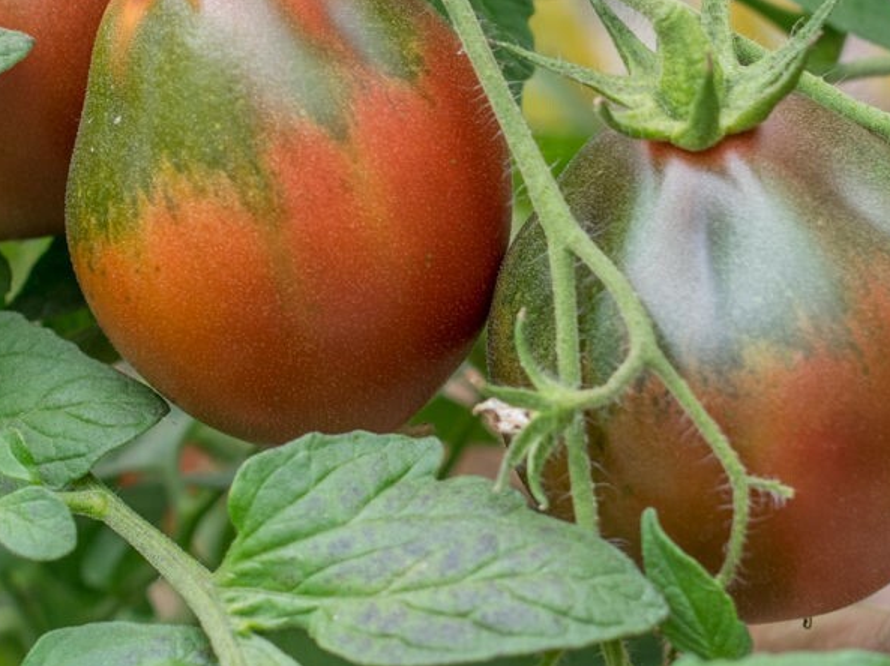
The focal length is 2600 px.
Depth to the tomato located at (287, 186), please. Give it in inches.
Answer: 14.0 inches.
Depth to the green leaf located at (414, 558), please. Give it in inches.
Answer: 12.9 inches.
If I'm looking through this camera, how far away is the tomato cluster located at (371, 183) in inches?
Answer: 14.1 inches.
